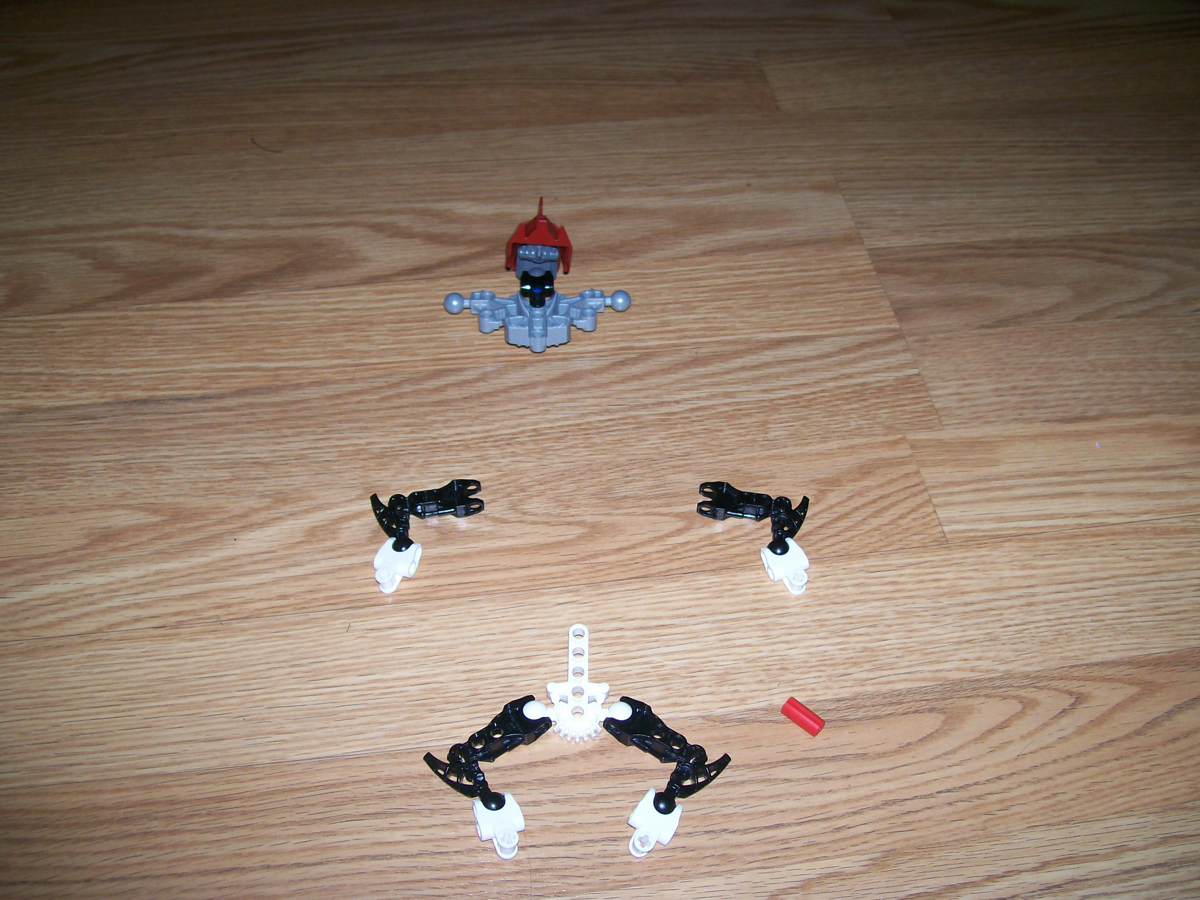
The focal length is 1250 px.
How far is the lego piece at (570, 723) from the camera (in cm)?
47.0
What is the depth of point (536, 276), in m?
0.62
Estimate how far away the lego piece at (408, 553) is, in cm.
53.2
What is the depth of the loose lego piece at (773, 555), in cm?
53.6
